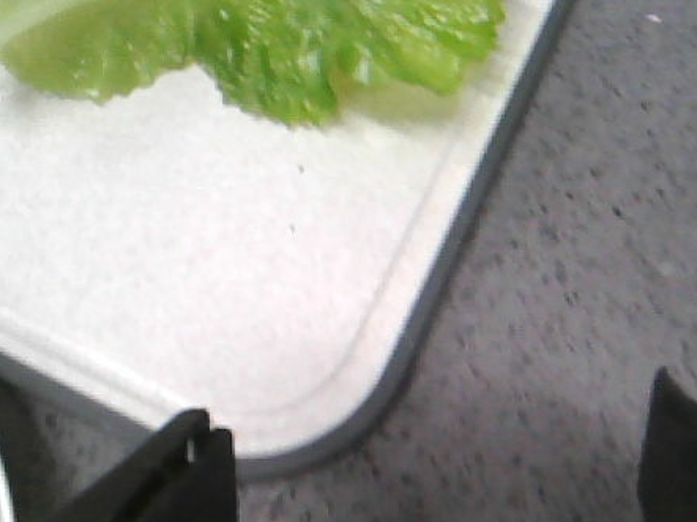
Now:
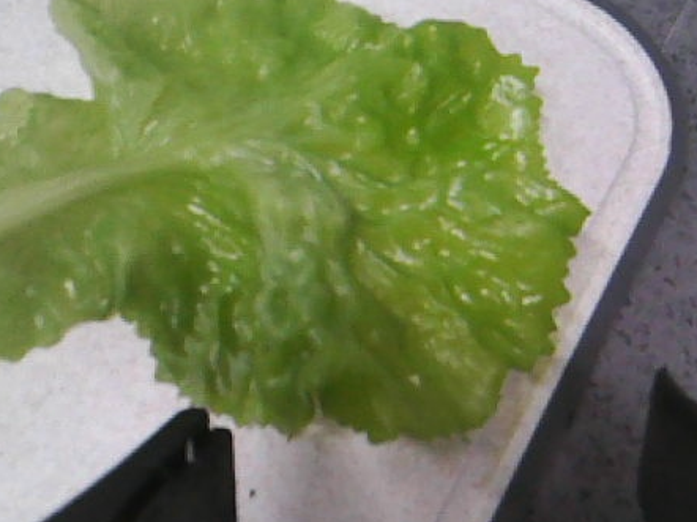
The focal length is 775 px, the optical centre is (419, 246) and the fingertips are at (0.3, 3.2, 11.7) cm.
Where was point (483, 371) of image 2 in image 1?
[448, 63]
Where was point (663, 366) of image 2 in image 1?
[588, 91]
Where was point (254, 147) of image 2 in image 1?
out of view
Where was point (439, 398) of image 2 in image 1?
[421, 83]
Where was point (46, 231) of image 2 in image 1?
[134, 6]
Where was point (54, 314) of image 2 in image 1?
[147, 61]
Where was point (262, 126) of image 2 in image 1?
out of view
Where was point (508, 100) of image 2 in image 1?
out of view
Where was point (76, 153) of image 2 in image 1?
out of view
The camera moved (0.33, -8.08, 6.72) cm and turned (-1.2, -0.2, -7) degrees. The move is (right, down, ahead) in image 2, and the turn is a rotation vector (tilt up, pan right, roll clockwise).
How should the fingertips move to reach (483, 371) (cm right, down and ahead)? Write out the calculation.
Same point in image 1: (448, 63)
Lens distortion: small
Without the rotation = (448, 63) rotated by (1.2, 0.2, 7) degrees = (474, 51)
Parallax in y = 51 - 371 = -320 px
Pixels from centre = 51 - 246 = -195 px
Depth = (focal length × move down - pixels from centre × move ahead) / parallax = (775 × (-8.08) - (-195) × 6.72) / (-320) = (-6262 - (-1310.4)) / (-320) = -4951.6 / (-320) = 15.5 cm
Right of the camera = (x - centre x) × depth / focal length = (483 - 419) × 15.5 / 775 = 1.3 cm
Down from the camera = (y - centre y) × depth / focal length = (371 - 246) × 15.5 / 775 = 2.5 cm
From the fingertips = (right, down, depth) - fingertips = (1.3, 2.5, 15.5) - (0.3, 3.2, 11.7) = (1.0, -0.7, 3.8) cm
If I closed now, would that point be between the fingertips? no
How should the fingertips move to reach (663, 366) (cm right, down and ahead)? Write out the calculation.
Same point in image 1: (588, 91)
Lens distortion: small
Without the rotation = (588, 91) rotated by (1.2, 0.2, 7) degrees = (610, 96)
Parallax in y = 96 - 366 = -270 px
Pixels from centre = 96 - 246 = -150 px
Depth = (focal length × move down - pixels from centre × move ahead) / parallax = (775 × (-8.08) - (-150) × 6.72) / (-270) = (-6262 - (-1008)) / (-270) = -5254 / (-270) = 19.5 cm
Right of the camera = (x - centre x) × depth / focal length = (663 - 419) × 19.5 / 775 = 6.1 cm
Down from the camera = (y - centre y) × depth / focal length = (366 - 246) × 19.5 / 775 = 3.0 cm
From the fingertips = (right, down, depth) - fingertips = (6.1, 3.0, 19.5) - (0.3, 3.2, 11.7) = (5.8, -0.2, 7.8) cm
If I closed now, would that point be between the fingertips? no
